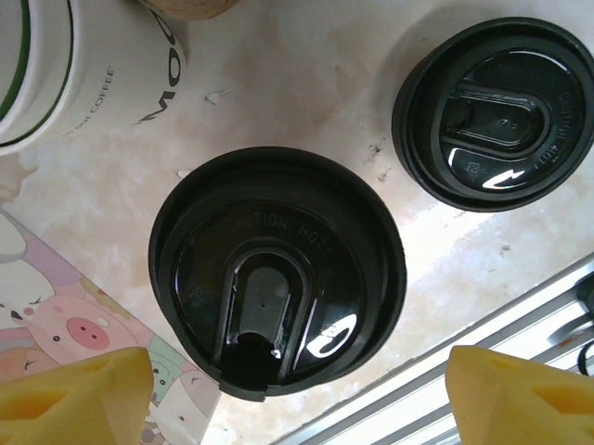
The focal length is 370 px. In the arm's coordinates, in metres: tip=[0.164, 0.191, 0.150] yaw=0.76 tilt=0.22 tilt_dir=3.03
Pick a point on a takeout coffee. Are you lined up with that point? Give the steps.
Takeout coffee: at (277, 320)
Going straight down, the gripper lands at: (308, 323)
Offset right in the image ≈ -0.010 m
Offset up in the image ≈ 0.001 m
Image right, in the arm's axes = (cos(yaw), sin(yaw)) = (cos(0.76), sin(0.76)) = (0.725, 0.689)
Image up, in the arm's axes = (-sin(yaw), cos(yaw)) = (-0.689, 0.725)
Move = offset right * image right + offset up * image up = -0.010 * (0.725, 0.689) + 0.001 * (-0.689, 0.725) = (-0.008, -0.006) m
New position = tip + move = (0.164, 0.191) + (-0.008, -0.006) = (0.156, 0.185) m
Length of the move = sqrt((-0.008)^2 + (-0.006)^2) = 0.010 m
Lined up (within 0.02 m)? 0.010 < 0.02, so yes
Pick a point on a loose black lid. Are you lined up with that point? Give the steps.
Loose black lid: at (492, 116)
Going straight down, the gripper lands at: (308, 323)
Offset right in the image ≈ 0.073 m
Offset up in the image ≈ 0.063 m
Image right, in the arm's axes = (cos(yaw), sin(yaw)) = (cos(0.76), sin(0.76)) = (0.725, 0.689)
Image up, in the arm's axes = (-sin(yaw), cos(yaw)) = (-0.689, 0.725)
Move = offset right * image right + offset up * image up = 0.073 * (0.725, 0.689) + 0.063 * (-0.689, 0.725) = (0.010, 0.096) m
New position = tip + move = (0.164, 0.191) + (0.010, 0.096) = (0.174, 0.287) m
Length of the move = sqrt(0.010^2 + 0.096^2) = 0.097 m
Lined up (within 0.02 m)? 0.097 >= 0.02, so no
